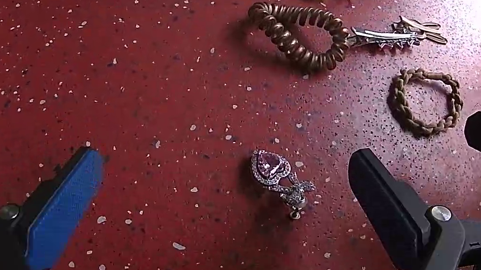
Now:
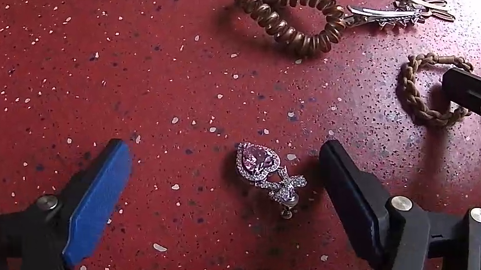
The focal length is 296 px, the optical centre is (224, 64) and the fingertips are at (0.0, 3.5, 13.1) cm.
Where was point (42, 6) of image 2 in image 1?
[55, 8]
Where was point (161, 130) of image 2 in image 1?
[180, 136]
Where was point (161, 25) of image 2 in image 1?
[178, 36]
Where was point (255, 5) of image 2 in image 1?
[270, 24]
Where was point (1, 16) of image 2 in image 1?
[11, 14]
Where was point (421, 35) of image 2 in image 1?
[416, 56]
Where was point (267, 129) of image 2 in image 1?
[278, 138]
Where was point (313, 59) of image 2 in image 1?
[319, 75]
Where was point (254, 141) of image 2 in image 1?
[267, 148]
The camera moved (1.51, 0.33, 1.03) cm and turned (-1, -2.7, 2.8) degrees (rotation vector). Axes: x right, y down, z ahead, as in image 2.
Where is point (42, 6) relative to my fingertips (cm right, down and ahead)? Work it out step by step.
Same point in image 1: (55, 8)
Lens distortion: too large to triangulate
Depth ≈ 17.4 cm
Right of the camera ≈ -12.6 cm
Down from the camera ≈ -4.1 cm
Offset = (right, down, depth) - fingertips = (-12.6, -4.1, 17.4) - (0.0, 3.5, 13.1) = (-12.6, -7.6, 4.3) cm
If I closed now, would that point be between the fingertips? no
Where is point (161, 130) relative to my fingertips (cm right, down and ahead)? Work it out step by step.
Same point in image 1: (180, 136)
Lens distortion: small
Corrected for the turn = (180, 136) rotated by (1, 2.7, -2.8) degrees = (198, 132)
Shift in x = 198 - 161 = 37 px
Pixels from centre = 198 - 224 = -26 px
Depth = (focal length * move right - pixels from centre * move ahead) / shift = (296 * 1.51 - (-26) * 1.03) / 37 = (446.96 - (-26.78)) / 37 = 473.74 / 37 = 12.8 cm
Right of the camera ≈ -2.8 cm
Down from the camera ≈ 3.0 cm
Offset = (right, down, depth) - fingertips = (-2.8, 3.0, 12.8) - (0.0, 3.5, 13.1) = (-2.8, -0.5, -0.3) cm
If I closed now, would that point be between the fingertips? maybe
